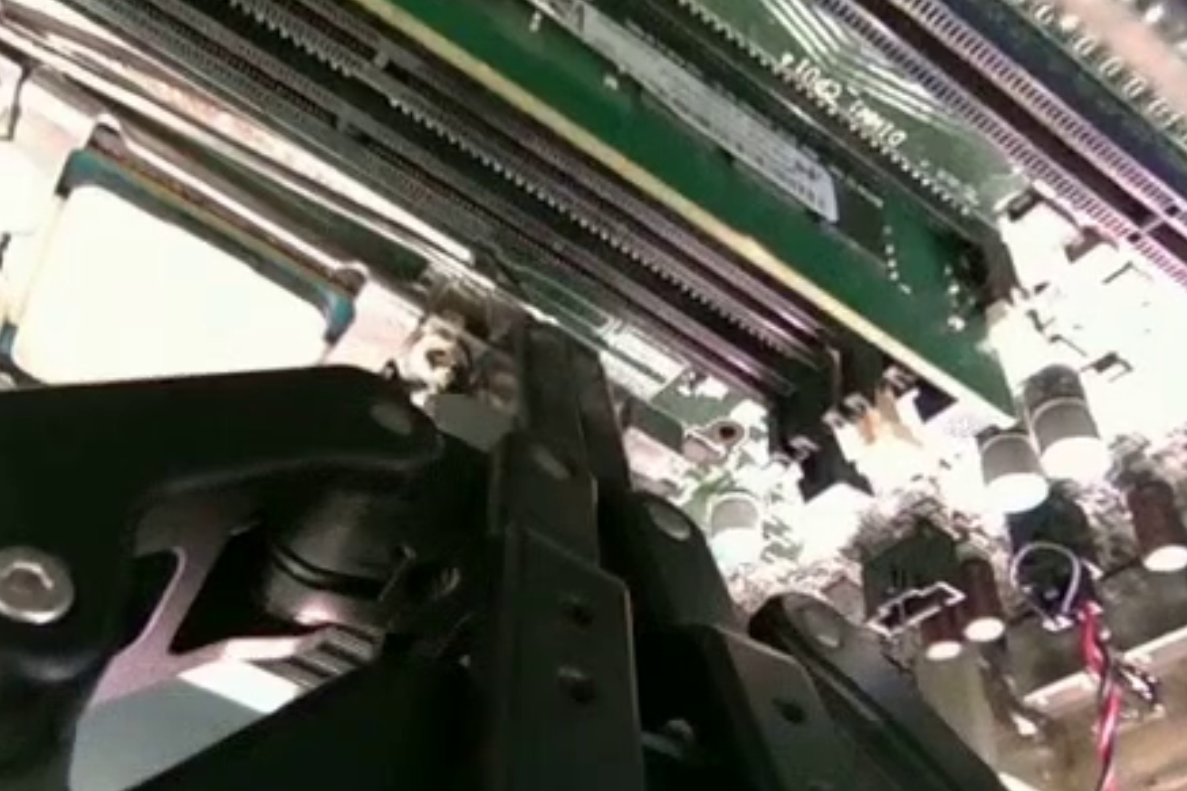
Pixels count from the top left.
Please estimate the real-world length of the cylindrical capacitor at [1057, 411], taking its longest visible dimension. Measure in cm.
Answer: Around 1.6 cm
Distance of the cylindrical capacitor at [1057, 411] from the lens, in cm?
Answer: Around 14.7 cm
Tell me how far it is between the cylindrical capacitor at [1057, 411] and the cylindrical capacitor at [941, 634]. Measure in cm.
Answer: Around 4.4 cm
